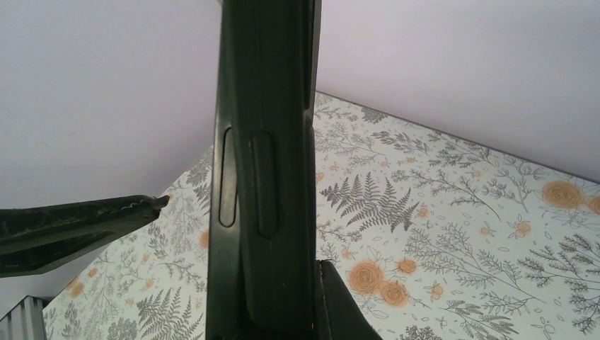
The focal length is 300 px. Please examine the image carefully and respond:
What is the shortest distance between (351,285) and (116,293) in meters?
0.437

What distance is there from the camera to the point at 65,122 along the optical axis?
21.89 inches

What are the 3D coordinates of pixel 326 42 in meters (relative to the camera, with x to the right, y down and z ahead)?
(0.046, -0.235, 0.548)

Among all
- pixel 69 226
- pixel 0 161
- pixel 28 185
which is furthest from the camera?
pixel 28 185

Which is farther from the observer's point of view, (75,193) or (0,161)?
(75,193)

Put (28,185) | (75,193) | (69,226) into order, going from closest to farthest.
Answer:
(69,226) < (28,185) < (75,193)

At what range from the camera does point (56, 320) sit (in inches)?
22.35

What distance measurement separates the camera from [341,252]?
0.439m

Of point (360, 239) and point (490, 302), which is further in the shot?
point (360, 239)

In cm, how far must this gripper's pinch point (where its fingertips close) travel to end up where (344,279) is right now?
34.2

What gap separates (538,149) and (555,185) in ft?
0.164

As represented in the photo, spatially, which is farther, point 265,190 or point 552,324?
point 552,324

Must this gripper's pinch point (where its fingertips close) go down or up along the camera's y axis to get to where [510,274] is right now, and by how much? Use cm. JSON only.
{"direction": "down", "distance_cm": 8.3}

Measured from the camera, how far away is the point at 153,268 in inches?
21.79

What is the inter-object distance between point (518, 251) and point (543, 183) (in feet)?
0.336

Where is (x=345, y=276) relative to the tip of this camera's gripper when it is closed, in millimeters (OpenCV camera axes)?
(59, 108, 321)

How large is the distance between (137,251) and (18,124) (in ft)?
0.977

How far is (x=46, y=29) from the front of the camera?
48.9 centimetres

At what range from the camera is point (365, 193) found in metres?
0.481

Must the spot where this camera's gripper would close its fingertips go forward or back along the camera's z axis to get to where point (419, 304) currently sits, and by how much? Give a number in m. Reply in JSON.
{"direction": "forward", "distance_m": 0.267}

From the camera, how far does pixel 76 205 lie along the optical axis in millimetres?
94

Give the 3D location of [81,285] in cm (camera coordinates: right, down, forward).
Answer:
(-43.6, 22.4, 59.6)

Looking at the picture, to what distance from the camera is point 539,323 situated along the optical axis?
31.2 cm

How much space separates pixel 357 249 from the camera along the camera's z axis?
432 mm

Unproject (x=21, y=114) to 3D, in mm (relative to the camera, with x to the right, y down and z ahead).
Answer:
(-475, -99, 511)

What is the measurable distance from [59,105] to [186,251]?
0.348 meters

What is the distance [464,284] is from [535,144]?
21.0 cm
